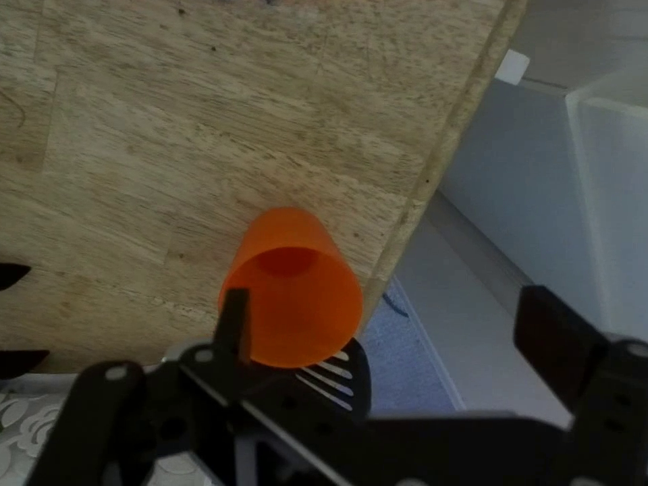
Seen from the camera, the surface at column 44, row 175 lies at a depth of 30cm.
The z-distance from the camera to the cup located at column 297, row 310 is 30cm.
The surface at column 9, row 347 lies at roughly 35cm from the camera.
The surface at column 463, row 89 appears at a camera distance of 30cm.
